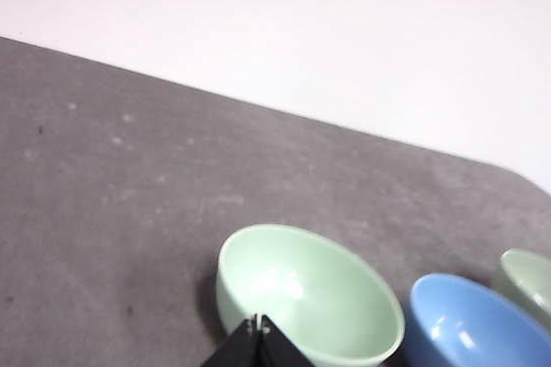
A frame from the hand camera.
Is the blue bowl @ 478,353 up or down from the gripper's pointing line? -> Down.
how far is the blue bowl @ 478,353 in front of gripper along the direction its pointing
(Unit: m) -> 0.236 m.
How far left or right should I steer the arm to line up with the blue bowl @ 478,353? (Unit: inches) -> 7.7 in to the right.
